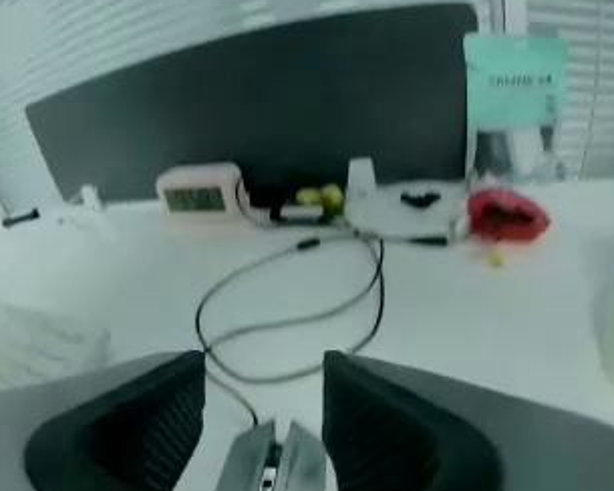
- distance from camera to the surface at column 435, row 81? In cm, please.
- That's 35.5 cm.
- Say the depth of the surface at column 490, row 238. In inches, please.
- 13.5 in.
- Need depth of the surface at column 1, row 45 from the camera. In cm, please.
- That's 40.6 cm.
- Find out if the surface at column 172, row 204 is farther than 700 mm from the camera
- no
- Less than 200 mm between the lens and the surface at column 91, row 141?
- no
